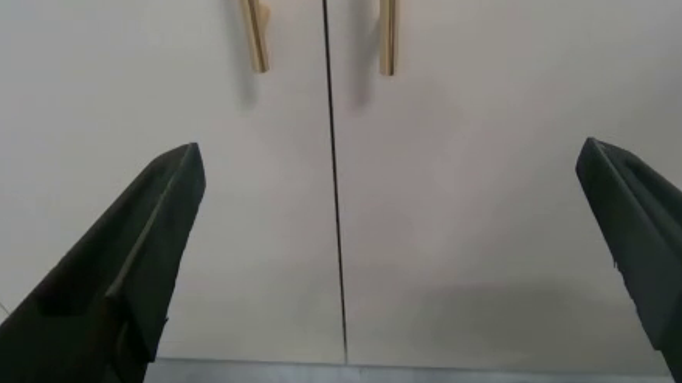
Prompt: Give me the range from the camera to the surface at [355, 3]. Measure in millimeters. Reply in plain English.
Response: In camera coordinates, the surface at [355, 3] has a depth of 290 millimeters.

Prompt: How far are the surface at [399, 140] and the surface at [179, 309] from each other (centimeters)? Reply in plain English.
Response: The Euclidean distance from the surface at [399, 140] to the surface at [179, 309] measures 33.5 centimeters.

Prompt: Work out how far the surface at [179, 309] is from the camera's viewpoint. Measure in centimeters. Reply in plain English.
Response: The distance between the lens and the surface at [179, 309] is 55.8 centimeters.

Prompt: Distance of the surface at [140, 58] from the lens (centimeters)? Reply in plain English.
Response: The surface at [140, 58] has a depth from the camera of 32.4 centimeters.

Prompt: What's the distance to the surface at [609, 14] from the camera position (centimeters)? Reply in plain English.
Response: The surface at [609, 14] lies at roughly 28.8 centimeters from the camera.

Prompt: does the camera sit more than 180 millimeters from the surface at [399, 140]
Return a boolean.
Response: True

